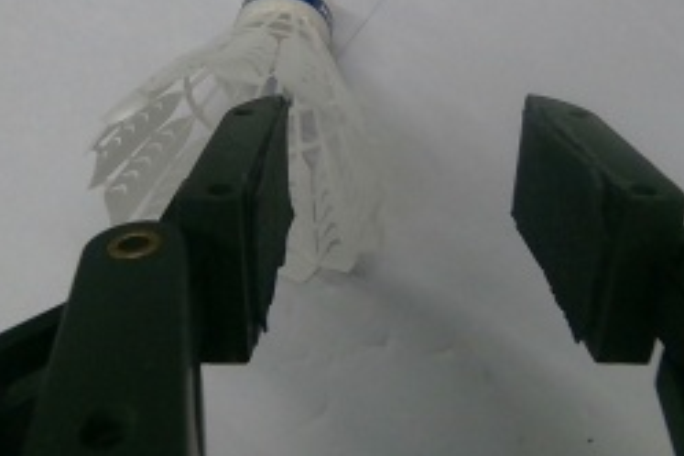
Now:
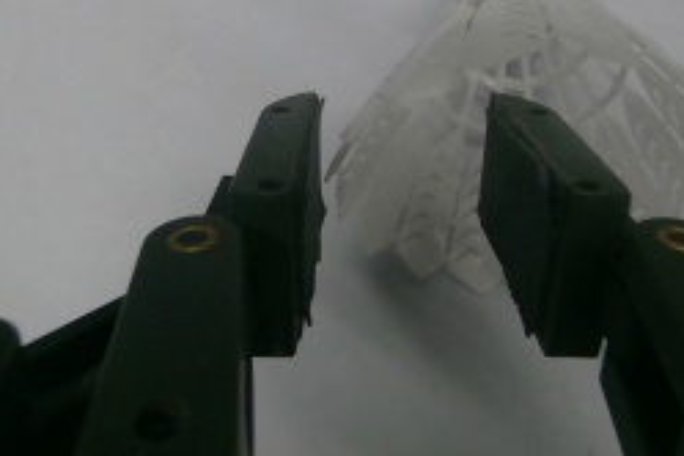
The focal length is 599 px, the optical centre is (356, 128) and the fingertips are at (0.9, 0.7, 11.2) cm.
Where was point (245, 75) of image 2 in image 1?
[78, 118]
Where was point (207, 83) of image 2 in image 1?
[46, 126]
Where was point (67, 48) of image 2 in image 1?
out of view
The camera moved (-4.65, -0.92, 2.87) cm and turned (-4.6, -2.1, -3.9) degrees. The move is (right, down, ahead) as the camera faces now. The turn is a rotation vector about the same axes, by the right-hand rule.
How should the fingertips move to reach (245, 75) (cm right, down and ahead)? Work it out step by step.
Match in image 1: (78, 118)
Lens distortion: small
Without the rotation = (78, 118) rotated by (4.6, 2.1, 3.9) degrees = (106, 52)
Parallax in x = 106 - 245 = -139 px
Pixels from centre = 106 - 356 = -250 px
Depth = (focal length · move right - pixels from centre · move ahead) / parallax = (599 · (-4.65) - (-250) · 2.87) / (-139) = (-2785.35 - (-717.5)) / (-139) = -2067.85 / (-139) = 14.9 cm
Right of the camera = (x - centre x) · depth / focal length = (245 - 356) · 14.9 / 599 = -2.8 cm
Down from the camera = (y - centre y) · depth / focal length = (75 - 128) · 14.9 / 599 = -1.3 cm
Offset = (right, down, depth) - fingertips = (-2.8, -1.3, 14.9) - (0.9, 0.7, 11.2) = (-3.7, -2.0, 3.7) cm
Between the fingers? no
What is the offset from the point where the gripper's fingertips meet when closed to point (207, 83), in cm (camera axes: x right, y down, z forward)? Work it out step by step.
Match in image 1: (46, 126)
Lens distortion: small
Without the rotation = (46, 126) rotated by (4.6, 2.1, 3.9) degrees = (74, 58)
Parallax in x = 74 - 207 = -133 px
Pixels from centre = 74 - 356 = -282 px
Depth = (focal length · move right - pixels from centre · move ahead) / parallax = (599 · (-4.65) - (-282) · 2.87) / (-133) = (-2785.35 - (-809.34)) / (-133) = -1976.01 / (-133) = 14.9 cm
Right of the camera = (x - centre x) · depth / focal length = (207 - 356) · 14.9 / 599 = -3.7 cm
Down from the camera = (y - centre y) · depth / focal length = (83 - 128) · 14.9 / 599 = -1.1 cm
Offset = (right, down, depth) - fingertips = (-3.7, -1.1, 14.9) - (0.9, 0.7, 11.2) = (-4.6, -1.8, 3.7) cm
Between the fingers? no
